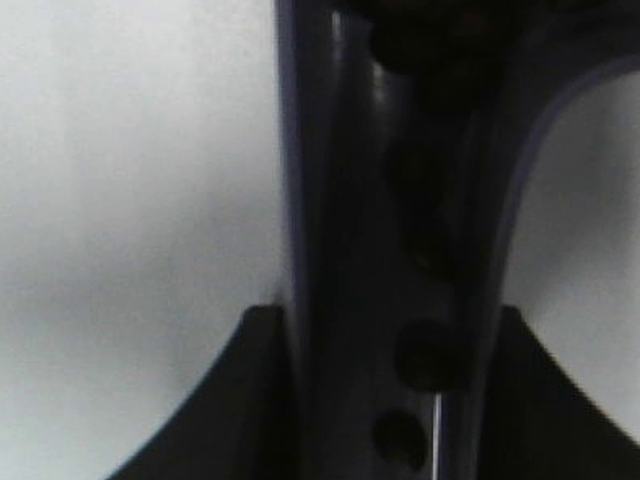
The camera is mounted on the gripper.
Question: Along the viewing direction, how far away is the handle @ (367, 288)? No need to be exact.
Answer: 12 cm.

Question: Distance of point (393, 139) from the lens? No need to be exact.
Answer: Roughly 12 cm.

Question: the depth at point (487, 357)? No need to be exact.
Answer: Its depth is about 10 cm.

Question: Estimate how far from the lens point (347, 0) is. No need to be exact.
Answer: It's about 11 cm away.

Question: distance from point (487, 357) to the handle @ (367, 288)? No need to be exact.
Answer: Approximately 3 cm.

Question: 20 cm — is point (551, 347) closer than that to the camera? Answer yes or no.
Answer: Yes

